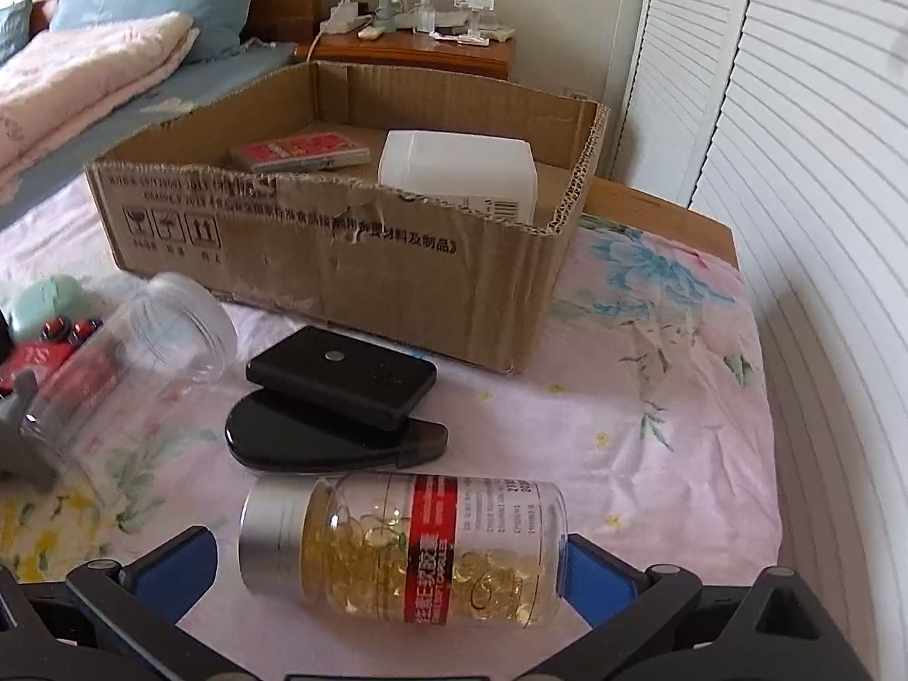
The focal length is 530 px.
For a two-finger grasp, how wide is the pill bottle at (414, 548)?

A grasp on the pill bottle at (414, 548) requires a jaw opening of about 1.5 in.

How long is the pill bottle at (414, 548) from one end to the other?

Lengthwise, the pill bottle at (414, 548) comes in at around 3.3 in.

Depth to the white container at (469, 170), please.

The z-distance from the camera to the white container at (469, 170) is 9.8 in.

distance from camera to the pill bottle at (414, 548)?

Measured from the camera, the pill bottle at (414, 548) is 4.9 in away.

